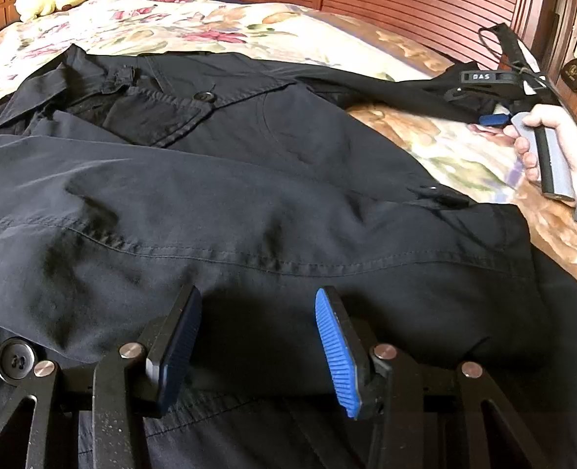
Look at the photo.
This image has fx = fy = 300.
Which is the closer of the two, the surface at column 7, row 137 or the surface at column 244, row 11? The surface at column 7, row 137
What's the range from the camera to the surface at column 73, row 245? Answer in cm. 12.7 cm
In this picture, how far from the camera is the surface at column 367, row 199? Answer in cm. 17.9 cm
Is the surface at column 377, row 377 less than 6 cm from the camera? No
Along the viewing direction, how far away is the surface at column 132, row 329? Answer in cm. 11.0 cm
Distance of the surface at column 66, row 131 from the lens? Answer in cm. 20.8 cm
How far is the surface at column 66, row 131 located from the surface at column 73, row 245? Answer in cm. 15.5 cm
